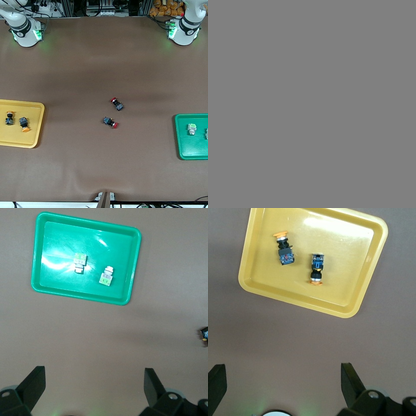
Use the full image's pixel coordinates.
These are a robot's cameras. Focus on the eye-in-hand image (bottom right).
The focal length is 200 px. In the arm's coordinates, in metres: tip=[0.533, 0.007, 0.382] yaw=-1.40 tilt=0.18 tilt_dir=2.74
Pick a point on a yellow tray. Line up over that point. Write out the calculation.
Yellow tray: at (346, 244)
Going straight down, the gripper lands at: (304, 279)
Error right in the picture ≈ 0.105 m
Error up in the picture ≈ 0.093 m
Picture right, in the arm's axes = (cos(yaw), sin(yaw)) = (cos(-1.40), sin(-1.40)) = (0.170, -0.985)
Picture up, in the arm's axes = (-sin(yaw), cos(yaw)) = (0.985, 0.170)
Move = error right × picture right + error up × picture up = 0.105 × (0.170, -0.985) + 0.093 × (0.985, 0.170) = (0.109, -0.088) m
New position = tip + move = (0.533, 0.007) + (0.109, -0.088) = (0.642, -0.081) m
Distance to move = √(0.109² + (-0.088)²) = 0.140 m
Lined up already (within 0.02 m)? 0.140 ≥ 0.02, so no
